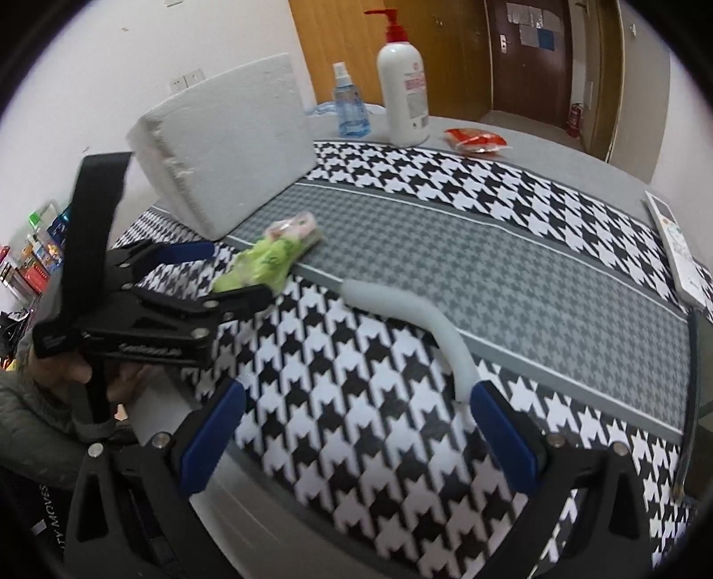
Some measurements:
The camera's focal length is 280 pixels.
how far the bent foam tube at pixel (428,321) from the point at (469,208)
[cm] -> 13.1cm
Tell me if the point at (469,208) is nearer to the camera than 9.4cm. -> no
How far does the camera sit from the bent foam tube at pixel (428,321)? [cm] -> 14.8cm
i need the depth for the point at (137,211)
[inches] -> 33.4in
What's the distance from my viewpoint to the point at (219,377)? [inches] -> 6.3in
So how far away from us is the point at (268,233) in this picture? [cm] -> 19.6cm
